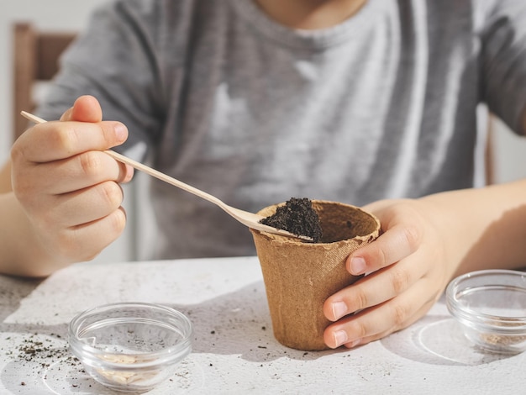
| the wooden spoon actual length | 16cm |
| the round glass dish at <130, 344> width (real) | 6cm |
